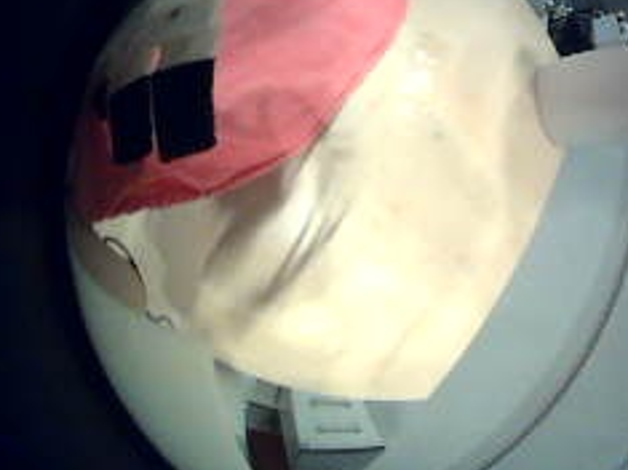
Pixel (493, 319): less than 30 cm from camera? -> no
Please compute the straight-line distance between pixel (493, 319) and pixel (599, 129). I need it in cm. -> 74.4
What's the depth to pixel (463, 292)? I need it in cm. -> 22.0
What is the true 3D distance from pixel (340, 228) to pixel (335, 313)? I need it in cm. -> 9.3
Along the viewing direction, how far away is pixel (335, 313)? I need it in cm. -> 21.8
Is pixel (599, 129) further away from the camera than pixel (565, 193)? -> no
